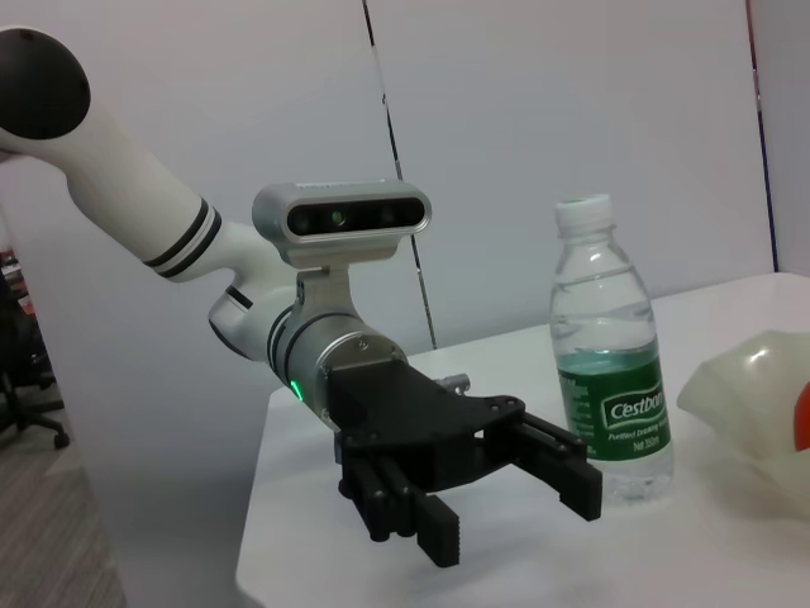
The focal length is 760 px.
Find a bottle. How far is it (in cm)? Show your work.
Position in the image: (603, 322)
Edge pixels: (581, 199), (631, 501)
Span in the image = √((631 - 581)² + (501 - 199)²) = 306 px
True span ≈ 17.7 cm
Depth = focal length × true span / span in the image = 760 × 17.7 / 306 = 44.0 cm
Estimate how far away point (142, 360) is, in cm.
83.8
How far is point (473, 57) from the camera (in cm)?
81.4
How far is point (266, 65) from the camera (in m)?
0.794
